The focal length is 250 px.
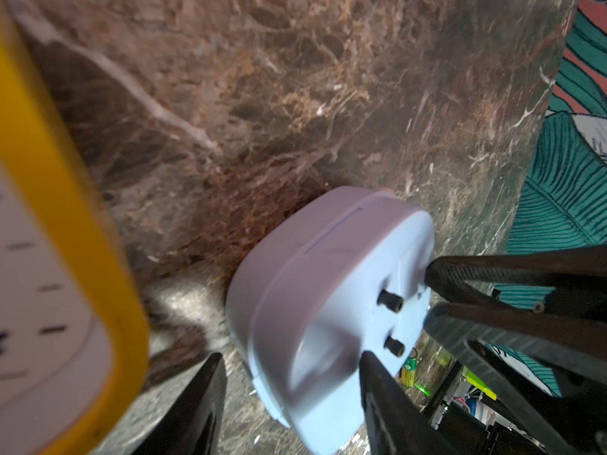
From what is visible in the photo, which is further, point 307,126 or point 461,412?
point 461,412

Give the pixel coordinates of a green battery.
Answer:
[409, 370]

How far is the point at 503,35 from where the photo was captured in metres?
0.209

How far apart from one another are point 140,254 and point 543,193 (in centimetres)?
65.9

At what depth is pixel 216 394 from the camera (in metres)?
0.084

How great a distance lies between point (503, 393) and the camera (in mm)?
108

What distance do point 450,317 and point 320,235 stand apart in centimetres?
5.9

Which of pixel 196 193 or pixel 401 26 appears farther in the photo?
pixel 401 26

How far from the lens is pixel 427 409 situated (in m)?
0.425

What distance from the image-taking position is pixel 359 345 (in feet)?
0.316

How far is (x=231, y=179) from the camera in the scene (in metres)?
0.085

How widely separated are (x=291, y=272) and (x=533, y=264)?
0.099 m

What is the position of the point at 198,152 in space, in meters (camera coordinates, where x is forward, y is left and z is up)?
(0.075, 0.032, 0.021)

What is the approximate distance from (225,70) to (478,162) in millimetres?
266

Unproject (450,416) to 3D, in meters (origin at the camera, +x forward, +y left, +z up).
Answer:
(0.428, -0.233, -0.282)

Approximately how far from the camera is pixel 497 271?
0.366 feet

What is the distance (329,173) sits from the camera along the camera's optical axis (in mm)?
118
